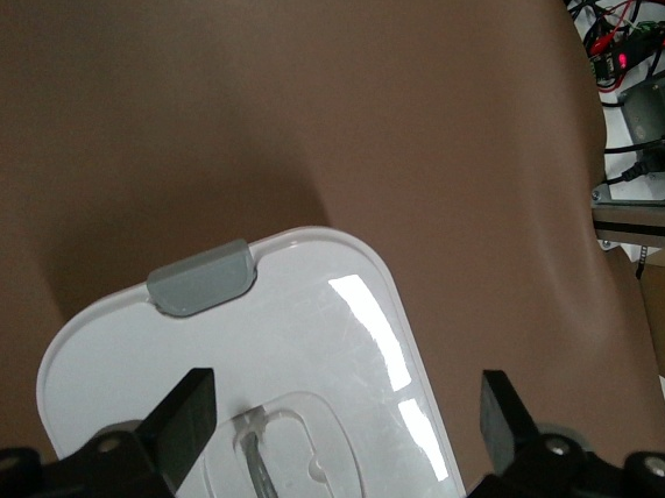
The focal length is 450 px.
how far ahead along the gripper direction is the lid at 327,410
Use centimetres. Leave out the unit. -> 14.7
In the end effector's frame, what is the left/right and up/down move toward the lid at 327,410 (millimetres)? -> left by 24, down by 83
